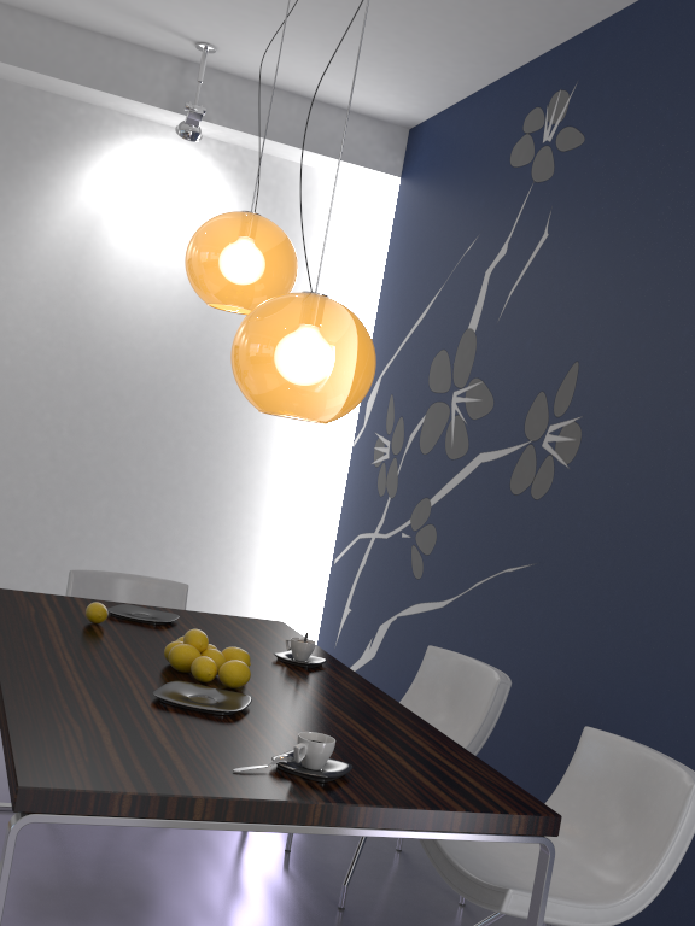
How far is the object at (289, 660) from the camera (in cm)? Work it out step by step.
Edge pixels: (274, 652), (325, 660)
True size ≈ 16.6 cm
Size in the image = √((325 - 274)² + (660 - 652)²) = 52 px
Focal length ≈ 1070 px
Distance = focal length · true size / size in the image = 1070 · 16.6 / 52 = 341.6 cm
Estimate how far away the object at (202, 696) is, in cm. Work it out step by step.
Edge pixels: (156, 688), (247, 708)
True size ≈ 23.2 cm
Size in the image = √((247 - 156)² + (708 - 688)²) = 93 px
Distance = focal length · true size / size in the image = 1070 · 23.2 / 93 = 266.9 cm
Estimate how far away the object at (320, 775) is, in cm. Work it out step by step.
Edge pixels: (276, 761), (349, 772)
True size ≈ 15.7 cm
Size in the image = √((349 - 276)² + (772 - 761)²) = 74 px
Distance = focal length · true size / size in the image = 1070 · 15.7 / 74 = 227.0 cm
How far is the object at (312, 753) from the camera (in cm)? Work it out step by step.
Edge pixels: (293, 746), (335, 746)
True size ≈ 8.7 cm
Size in the image = 335 - 293 = 42 px
Distance = focal length · true size / size in the image = 1070 · 8.7 / 42 = 221.6 cm
